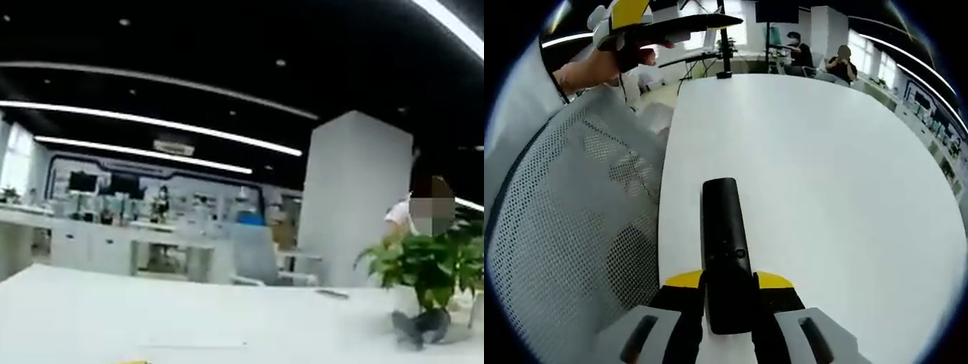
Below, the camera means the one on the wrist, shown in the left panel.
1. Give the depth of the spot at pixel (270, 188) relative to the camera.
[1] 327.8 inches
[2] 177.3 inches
[2] 177.3 inches
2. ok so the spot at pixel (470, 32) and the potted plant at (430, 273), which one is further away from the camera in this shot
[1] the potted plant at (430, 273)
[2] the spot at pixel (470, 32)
[2] the spot at pixel (470, 32)
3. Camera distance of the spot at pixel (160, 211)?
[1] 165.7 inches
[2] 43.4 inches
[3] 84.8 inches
[1] 165.7 inches
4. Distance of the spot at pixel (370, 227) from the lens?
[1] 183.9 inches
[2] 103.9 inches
[2] 103.9 inches
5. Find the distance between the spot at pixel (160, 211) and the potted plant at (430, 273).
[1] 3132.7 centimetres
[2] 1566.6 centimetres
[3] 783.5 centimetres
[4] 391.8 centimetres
[4] 391.8 centimetres
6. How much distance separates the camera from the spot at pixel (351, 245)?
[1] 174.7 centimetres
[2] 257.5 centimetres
[2] 257.5 centimetres
